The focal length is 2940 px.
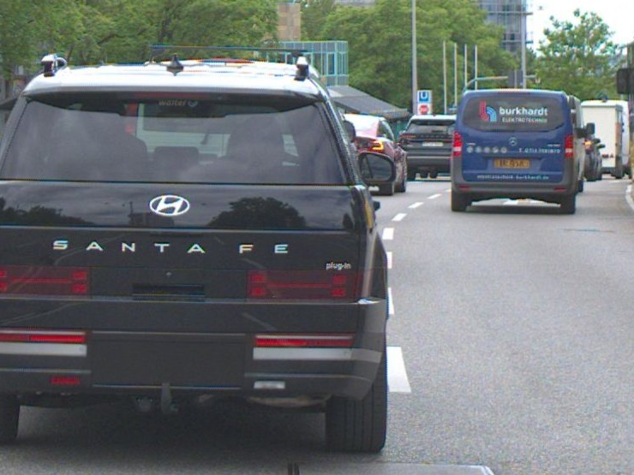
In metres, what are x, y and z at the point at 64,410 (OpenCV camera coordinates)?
(-1.00, 0.68, 11.67)

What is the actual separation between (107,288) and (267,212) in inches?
28.2

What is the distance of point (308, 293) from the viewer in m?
11.7

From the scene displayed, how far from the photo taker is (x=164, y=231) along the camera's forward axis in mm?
11570

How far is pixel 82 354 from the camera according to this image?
38.2 ft

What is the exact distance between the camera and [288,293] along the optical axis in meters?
11.7

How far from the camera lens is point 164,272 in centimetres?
1164

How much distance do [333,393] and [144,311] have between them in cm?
82

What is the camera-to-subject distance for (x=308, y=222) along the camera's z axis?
460 inches

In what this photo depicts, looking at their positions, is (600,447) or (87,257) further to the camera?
(600,447)

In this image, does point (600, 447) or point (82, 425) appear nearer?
point (82, 425)

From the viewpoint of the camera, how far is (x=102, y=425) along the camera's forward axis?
12477 millimetres

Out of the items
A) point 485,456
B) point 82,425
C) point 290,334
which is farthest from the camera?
point 485,456

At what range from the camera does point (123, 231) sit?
38.0 ft

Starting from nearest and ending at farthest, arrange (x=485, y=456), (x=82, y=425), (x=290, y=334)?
(x=290, y=334)
(x=82, y=425)
(x=485, y=456)

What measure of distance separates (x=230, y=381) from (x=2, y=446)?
1.03 metres

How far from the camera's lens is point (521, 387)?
16691mm

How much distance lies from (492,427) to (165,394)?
3.37m

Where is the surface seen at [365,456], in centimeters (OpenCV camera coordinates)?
(20, 92, 1248)

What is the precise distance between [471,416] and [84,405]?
374 cm

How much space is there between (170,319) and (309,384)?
25.1 inches

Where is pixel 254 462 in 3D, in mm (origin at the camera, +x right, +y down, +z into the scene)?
(-262, 925, 12166)
